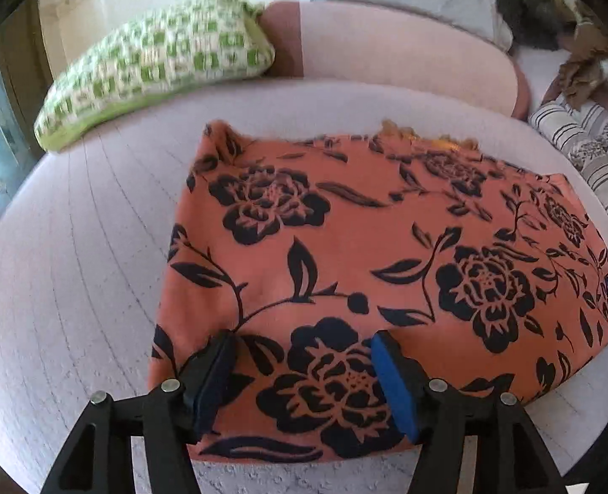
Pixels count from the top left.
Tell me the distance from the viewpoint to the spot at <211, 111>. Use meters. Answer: 0.336
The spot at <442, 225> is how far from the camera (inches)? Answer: 6.4
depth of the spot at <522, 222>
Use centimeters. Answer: 17.5
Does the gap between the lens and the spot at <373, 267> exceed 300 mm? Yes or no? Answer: No
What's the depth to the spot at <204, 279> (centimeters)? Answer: 12.7
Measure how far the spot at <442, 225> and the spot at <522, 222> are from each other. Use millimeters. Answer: 105
